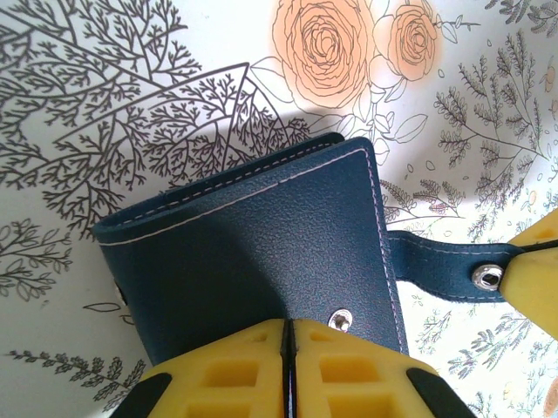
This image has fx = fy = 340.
Q1. Guess how far the spot at [52, 111] is from the lens. Use centimetres.
A1. 6.9 centimeters

Q2. Distance of the spot at [376, 127] from the lens? Use centimetres.
A2. 12.1 centimeters

Q3. Report the depth value at the spot at [350, 258]. Use centimetres.
A3. 10.1 centimeters

Q4. What's the distance from my viewpoint to the spot at [160, 198]? Use centimetres.
A4. 8.0 centimeters

Q5. Does the camera see the spot at [204, 350] from a shorter distance than the spot at [522, 157]?
A5. yes

Q6. What's the camera depth reading for the spot at [22, 50]? Use centimetres.
A6. 6.5 centimeters

Q7. Estimate the real-world distance between the spot at [376, 127] and the spot at [350, 258]. Use centimetres.
A7. 5.0 centimeters

